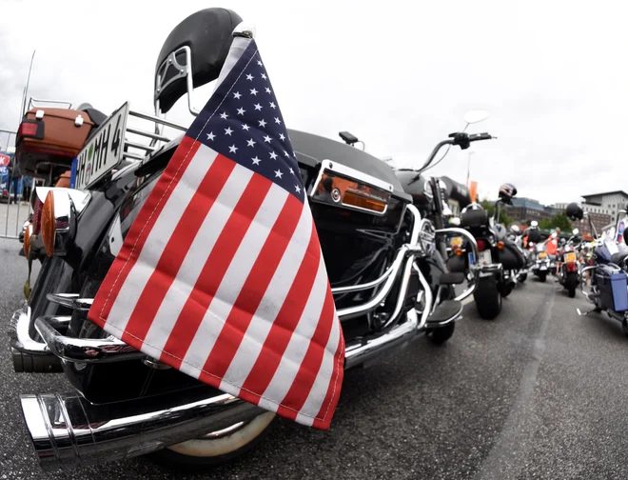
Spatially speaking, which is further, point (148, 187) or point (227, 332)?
point (148, 187)

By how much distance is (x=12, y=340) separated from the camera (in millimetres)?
1407

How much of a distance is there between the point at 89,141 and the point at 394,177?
1.41 m

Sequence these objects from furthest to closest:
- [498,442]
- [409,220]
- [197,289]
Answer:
[409,220]
[498,442]
[197,289]

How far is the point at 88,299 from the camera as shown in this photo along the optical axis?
3.70ft

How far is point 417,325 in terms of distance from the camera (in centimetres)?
214

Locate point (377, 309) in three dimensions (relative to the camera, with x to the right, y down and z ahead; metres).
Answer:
(0.31, 0.34, 2.08)

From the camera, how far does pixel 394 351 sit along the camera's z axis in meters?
1.94

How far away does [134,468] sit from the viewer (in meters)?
1.37

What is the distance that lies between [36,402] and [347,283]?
118cm

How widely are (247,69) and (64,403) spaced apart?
0.92 m

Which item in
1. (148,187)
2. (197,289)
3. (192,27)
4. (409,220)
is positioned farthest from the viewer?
(409,220)

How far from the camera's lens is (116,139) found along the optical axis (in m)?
1.23

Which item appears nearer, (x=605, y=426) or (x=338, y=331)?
(x=338, y=331)

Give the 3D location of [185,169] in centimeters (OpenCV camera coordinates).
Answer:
(-27, -15, 90)

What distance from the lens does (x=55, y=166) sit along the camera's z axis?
131 inches

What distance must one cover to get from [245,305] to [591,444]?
178 centimetres

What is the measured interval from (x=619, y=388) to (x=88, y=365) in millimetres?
2938

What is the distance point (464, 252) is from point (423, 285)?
113 centimetres

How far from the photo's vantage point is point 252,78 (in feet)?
3.25

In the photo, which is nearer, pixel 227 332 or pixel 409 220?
pixel 227 332

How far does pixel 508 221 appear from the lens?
62344 millimetres

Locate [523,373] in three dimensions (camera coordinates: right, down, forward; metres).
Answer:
(1.34, 0.85, 2.71)
